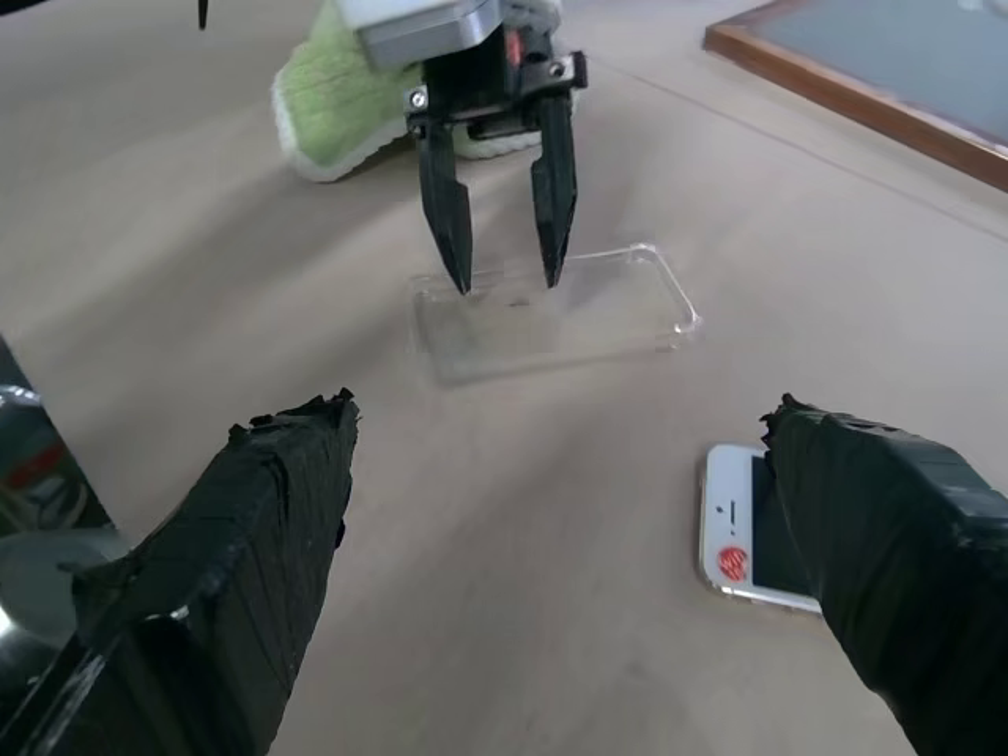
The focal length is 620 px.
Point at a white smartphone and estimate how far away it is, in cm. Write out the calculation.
Pixel: (750, 563)
Edges: (710, 452), (764, 601)
Size in the image = sqrt((764 - 710)**2 + (601 - 452)**2) = 158 px
Real size ~ 5.3 cm
Depth = focal length * real size / size in the image = 620 * 5.3 / 158 = 20.8 cm
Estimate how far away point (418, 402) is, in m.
0.251
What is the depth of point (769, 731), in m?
0.175
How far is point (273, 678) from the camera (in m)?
0.070
